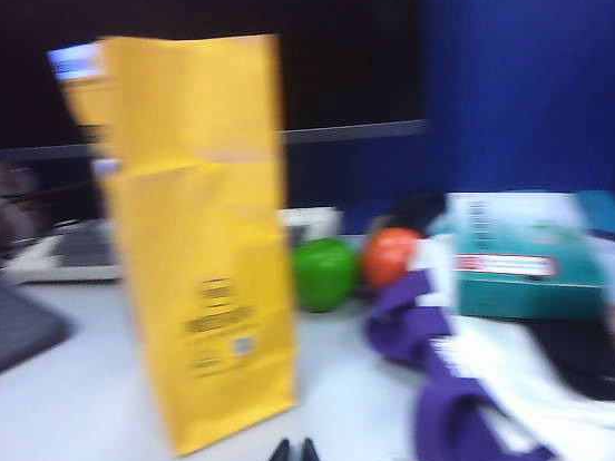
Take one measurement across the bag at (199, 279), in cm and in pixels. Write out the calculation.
Actual size ≈ 27.7 cm
Endpoints: (184, 41), (210, 442)
Size in the image = sqrt((210 - 184)^2 + (442 - 41)^2) = 402 px
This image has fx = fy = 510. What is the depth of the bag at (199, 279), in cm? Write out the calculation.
Depth = focal length * actual size / size in the image = 510 * 27.7 / 402 = 35.1 cm
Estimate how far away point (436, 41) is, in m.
0.635
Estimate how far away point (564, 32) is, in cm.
60.8
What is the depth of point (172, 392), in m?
0.352
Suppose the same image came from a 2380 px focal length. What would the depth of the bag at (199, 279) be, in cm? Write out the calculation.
Depth = focal length * actual size / size in the image = 2380 * 27.7 / 402 = 164.0 cm
